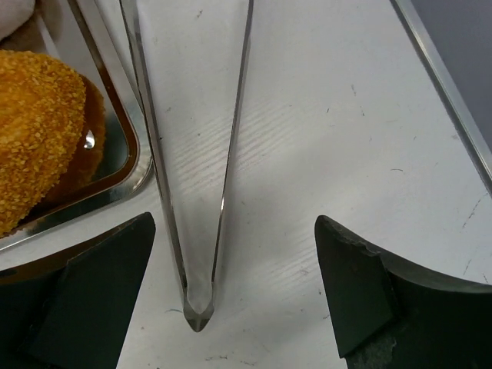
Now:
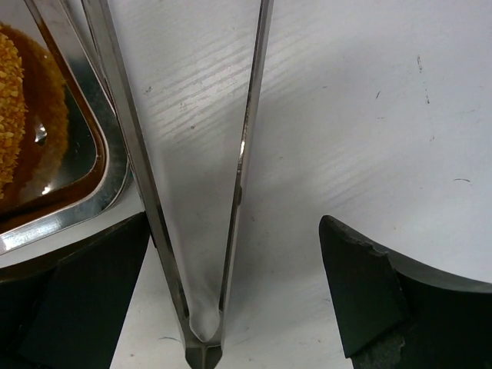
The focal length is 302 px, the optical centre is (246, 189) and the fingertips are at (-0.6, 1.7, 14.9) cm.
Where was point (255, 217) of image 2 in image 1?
[244, 201]
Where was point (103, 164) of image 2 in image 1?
[133, 161]
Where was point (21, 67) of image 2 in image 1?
[84, 93]
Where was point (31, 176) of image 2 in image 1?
[76, 174]
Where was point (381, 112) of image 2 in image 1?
[331, 122]
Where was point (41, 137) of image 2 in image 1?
[88, 145]
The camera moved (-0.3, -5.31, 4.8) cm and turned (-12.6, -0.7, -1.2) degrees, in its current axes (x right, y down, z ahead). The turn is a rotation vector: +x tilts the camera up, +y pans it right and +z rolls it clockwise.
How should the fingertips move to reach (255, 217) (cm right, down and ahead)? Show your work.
Same point in image 1: (244, 201)
Lens distortion: small
Without the rotation = (244, 201) rotated by (12.6, 0.7, 1.2) degrees = (248, 134)
Parallax in y = 134 - 217 = -83 px
Pixels from centre = 134 - 189 = -55 px
Depth = (focal length · move down - pixels from centre · move ahead) / parallax = (302 · (-5.31) - (-55) · 4.8) / (-83) = (-1603.62 - (-264)) / (-83) = -1339.62 / (-83) = 16.1 cm
Right of the camera = (x - centre x) · depth / focal length = (255 - 246) · 16.1 / 302 = 0.5 cm
Down from the camera = (y - centre y) · depth / focal length = (217 - 189) · 16.1 / 302 = 1.5 cm
Offset = (right, down, depth) - fingertips = (0.5, 1.5, 16.1) - (-0.6, 1.7, 14.9) = (1.1, -0.2, 1.2) cm
Between the fingers? maybe
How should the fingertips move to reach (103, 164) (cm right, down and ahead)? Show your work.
Same point in image 1: (133, 161)
Lens distortion: small
Without the rotation = (133, 161) rotated by (12.6, 0.7, 1.2) degrees = (133, 89)
Parallax in y = 89 - 164 = -75 px
Pixels from centre = 89 - 189 = -100 px
Depth = (focal length · move down - pixels from centre · move ahead) / parallax = (302 · (-5.31) - (-100) · 4.8) / (-75) = (-1603.62 - (-480)) / (-75) = -1123.62 / (-75) = 15.0 cm
Right of the camera = (x - centre x) · depth / focal length = (103 - 246) · 15.0 / 302 = -7.1 cm
Down from the camera = (y - centre y) · depth / focal length = (164 - 189) · 15.0 / 302 = -1.2 cm
Offset = (right, down, depth) - fingertips = (-7.1, -1.2, 15.0) - (-0.6, 1.7, 14.9) = (-6.5, -2.9, 0.1) cm
Between the fingers? no
